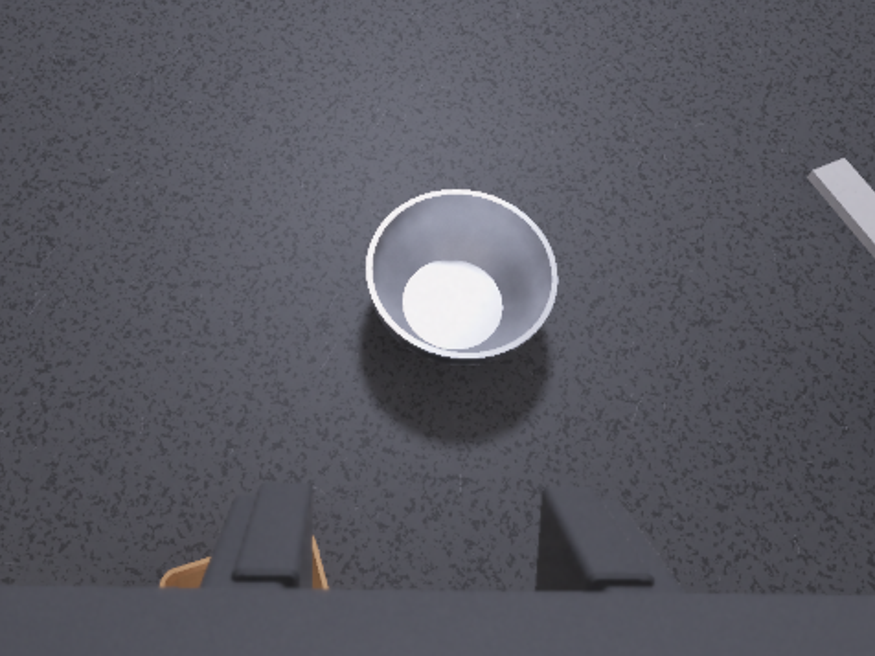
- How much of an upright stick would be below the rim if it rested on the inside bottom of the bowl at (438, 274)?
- 4 centimeters
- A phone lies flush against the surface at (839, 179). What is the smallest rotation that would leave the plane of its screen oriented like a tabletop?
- 0 degrees
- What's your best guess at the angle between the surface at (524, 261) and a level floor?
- 66 degrees
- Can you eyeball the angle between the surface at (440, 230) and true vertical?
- 30 degrees
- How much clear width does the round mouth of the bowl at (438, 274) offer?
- 9 centimeters
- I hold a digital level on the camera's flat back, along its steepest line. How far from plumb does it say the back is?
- 65 degrees
